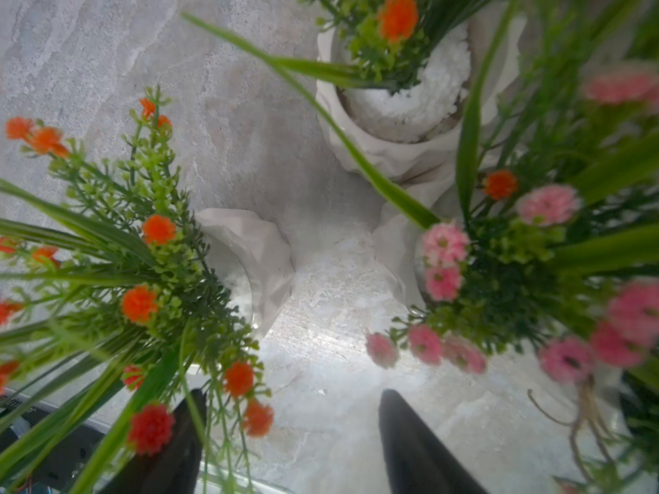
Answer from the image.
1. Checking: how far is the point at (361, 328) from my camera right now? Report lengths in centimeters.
The point at (361, 328) sits about 22.2 cm away.
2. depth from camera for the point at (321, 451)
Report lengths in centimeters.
Roughly 23.4 cm from the viewpoint.
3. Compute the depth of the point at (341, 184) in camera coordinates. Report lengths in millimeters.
210 mm.
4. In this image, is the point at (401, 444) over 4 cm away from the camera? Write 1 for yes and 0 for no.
1
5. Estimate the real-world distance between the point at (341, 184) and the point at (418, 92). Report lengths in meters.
0.082 m
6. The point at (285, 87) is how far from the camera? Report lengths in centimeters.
20.3 cm, roughly.
